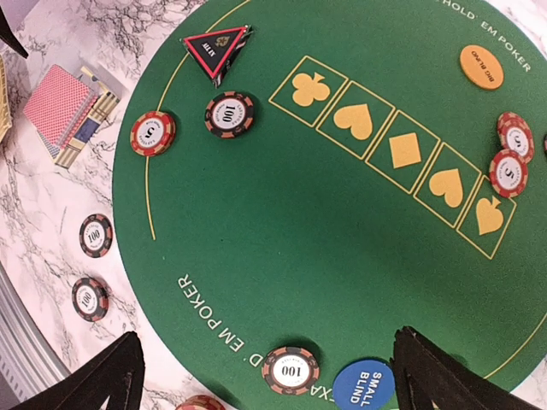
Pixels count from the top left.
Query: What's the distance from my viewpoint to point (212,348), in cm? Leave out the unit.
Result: 20.7
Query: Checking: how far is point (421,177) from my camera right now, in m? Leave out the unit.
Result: 0.204
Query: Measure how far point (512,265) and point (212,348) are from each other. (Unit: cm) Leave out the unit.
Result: 25.5
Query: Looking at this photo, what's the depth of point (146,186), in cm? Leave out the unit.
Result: 23.4
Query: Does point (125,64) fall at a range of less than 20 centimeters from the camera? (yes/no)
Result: no
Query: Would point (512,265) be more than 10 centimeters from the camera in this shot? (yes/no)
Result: yes
